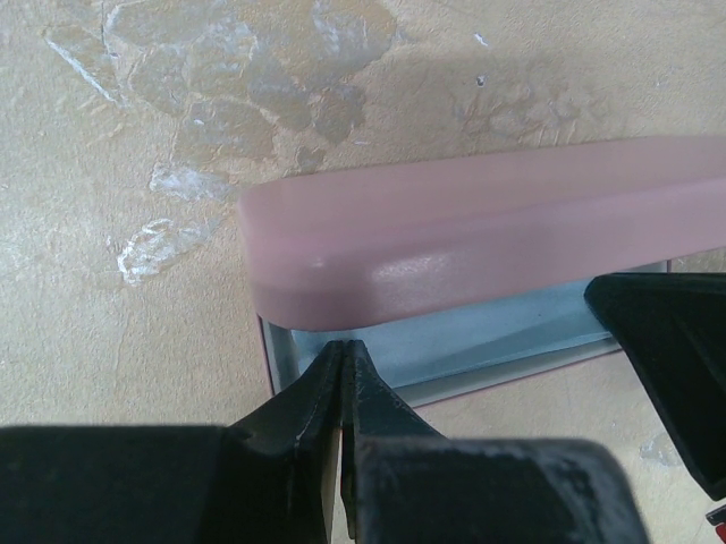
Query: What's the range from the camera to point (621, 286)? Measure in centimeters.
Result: Roughly 16.2cm.
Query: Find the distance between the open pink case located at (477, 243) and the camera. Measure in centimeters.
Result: Roughly 8.8cm.
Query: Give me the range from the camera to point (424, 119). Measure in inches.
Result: Roughly 5.9in.
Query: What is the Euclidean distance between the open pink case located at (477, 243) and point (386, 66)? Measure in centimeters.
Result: Roughly 8.4cm.
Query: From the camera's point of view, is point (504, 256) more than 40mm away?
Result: Yes.
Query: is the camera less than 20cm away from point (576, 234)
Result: Yes.
